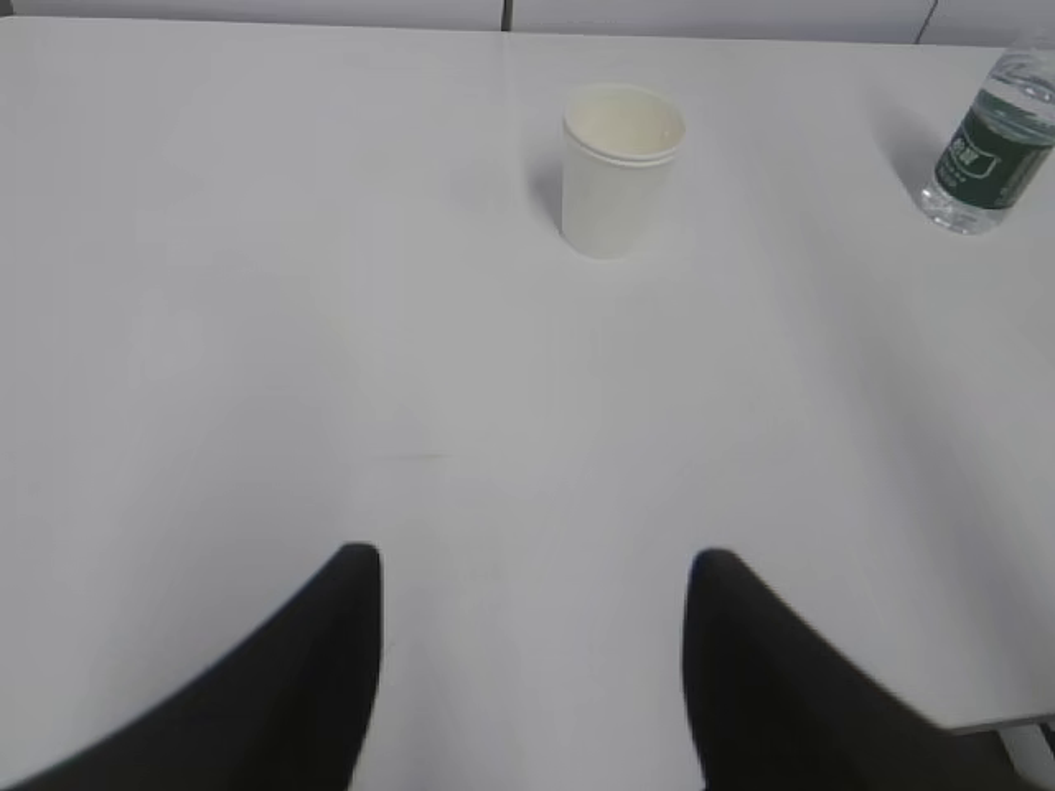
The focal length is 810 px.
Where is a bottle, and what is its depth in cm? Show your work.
Pixel: (989, 149)
Opposite edges: (963, 117), (1041, 165)
Span in pixels = sqrt((1041 - 963)^2 + (165 - 117)^2) = 92 px
True span ≈ 5.7 cm
Distance from the camera = focal length * true span / span in pixels = 810 * 5.7 / 92 = 50.2 cm
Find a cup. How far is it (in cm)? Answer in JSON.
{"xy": [618, 170], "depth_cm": 44.9}
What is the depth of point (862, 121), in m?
0.648
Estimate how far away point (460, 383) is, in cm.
44.0
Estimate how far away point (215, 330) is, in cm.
44.6
